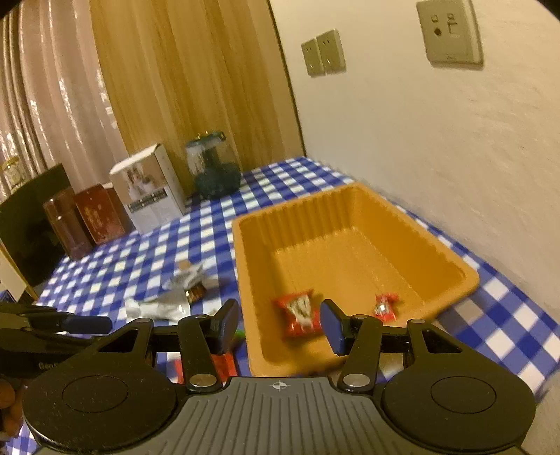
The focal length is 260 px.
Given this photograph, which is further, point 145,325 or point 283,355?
point 283,355

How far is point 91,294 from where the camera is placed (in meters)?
0.45

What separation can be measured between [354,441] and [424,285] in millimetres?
273

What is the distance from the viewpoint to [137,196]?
57.6cm

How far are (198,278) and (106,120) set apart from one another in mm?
1491

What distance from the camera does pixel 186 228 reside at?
1.908 ft

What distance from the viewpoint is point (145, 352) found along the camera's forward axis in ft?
0.21

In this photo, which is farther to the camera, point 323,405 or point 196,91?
point 196,91

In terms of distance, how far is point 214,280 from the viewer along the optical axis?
1.304ft

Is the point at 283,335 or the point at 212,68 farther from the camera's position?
the point at 212,68

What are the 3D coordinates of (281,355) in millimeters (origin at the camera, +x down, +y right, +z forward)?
(104, 3, 225)

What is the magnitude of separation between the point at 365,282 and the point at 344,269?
0.129 ft

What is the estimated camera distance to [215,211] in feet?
2.01

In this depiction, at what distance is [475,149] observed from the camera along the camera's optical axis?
238 mm

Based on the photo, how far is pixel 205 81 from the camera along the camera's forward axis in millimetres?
611

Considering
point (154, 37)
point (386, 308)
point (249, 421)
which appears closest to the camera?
point (249, 421)

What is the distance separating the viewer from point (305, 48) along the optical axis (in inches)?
19.77

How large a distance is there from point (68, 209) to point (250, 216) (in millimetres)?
567

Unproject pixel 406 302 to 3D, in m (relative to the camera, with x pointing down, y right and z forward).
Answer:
(0.070, 0.148, 0.272)

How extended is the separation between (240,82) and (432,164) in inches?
22.62

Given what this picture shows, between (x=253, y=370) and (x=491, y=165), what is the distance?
33.2cm

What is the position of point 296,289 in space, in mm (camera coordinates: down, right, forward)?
(62, 23, 337)

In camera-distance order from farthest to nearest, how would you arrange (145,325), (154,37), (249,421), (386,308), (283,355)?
(154,37), (386,308), (283,355), (145,325), (249,421)
